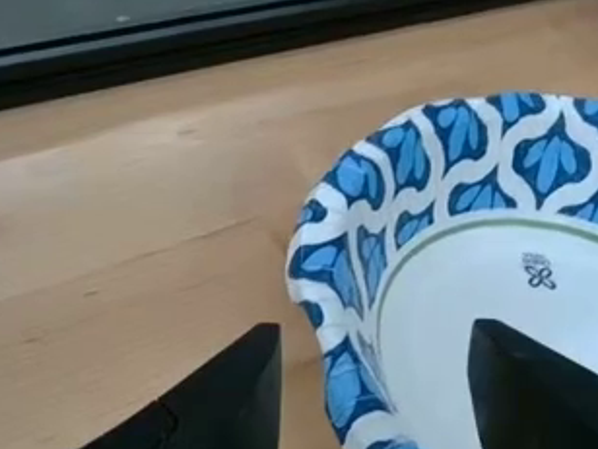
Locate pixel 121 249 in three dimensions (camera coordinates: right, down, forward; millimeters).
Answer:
(-61, 9, 217)

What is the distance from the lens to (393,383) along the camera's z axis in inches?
7.36

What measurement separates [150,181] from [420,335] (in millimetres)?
117

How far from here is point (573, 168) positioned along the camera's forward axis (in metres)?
0.243

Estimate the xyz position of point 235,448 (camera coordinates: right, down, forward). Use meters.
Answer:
(-0.007, 0.026, 0.073)

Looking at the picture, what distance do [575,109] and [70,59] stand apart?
208 mm

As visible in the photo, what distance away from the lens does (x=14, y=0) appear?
2.217 metres

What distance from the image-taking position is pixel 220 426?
6.8 cm

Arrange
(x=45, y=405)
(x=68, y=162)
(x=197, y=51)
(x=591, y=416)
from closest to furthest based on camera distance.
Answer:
(x=591, y=416) < (x=45, y=405) < (x=68, y=162) < (x=197, y=51)

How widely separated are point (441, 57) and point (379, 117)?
74mm

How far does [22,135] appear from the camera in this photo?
25.5 cm

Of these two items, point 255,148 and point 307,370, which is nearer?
point 307,370

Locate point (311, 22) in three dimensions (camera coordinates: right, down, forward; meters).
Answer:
(0.007, -0.106, 0.335)

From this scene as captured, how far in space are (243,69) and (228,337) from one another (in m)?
0.159

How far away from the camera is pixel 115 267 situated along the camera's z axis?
0.211m

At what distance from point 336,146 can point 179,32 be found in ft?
0.306

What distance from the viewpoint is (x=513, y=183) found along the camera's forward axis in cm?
24.4

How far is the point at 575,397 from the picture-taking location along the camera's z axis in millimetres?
75

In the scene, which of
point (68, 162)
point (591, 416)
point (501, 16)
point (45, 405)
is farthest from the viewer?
point (501, 16)

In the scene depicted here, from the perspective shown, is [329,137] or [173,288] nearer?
[173,288]

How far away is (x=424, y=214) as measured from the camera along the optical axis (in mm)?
230

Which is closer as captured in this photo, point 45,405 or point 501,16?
point 45,405

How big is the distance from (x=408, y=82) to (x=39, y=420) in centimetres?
23.2
